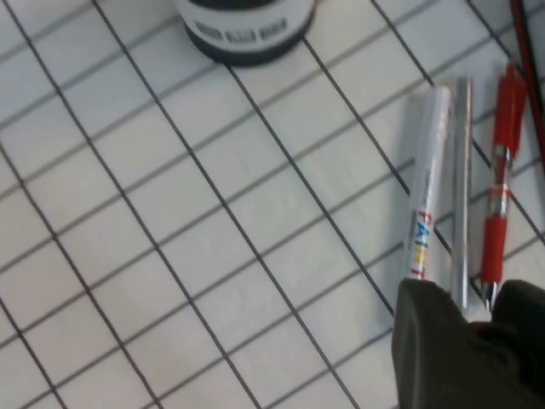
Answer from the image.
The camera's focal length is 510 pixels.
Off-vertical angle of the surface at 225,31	2 deg
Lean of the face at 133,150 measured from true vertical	90 deg
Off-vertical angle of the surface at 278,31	2 deg
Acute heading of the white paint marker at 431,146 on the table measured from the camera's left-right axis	80 deg
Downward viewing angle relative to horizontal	83 deg
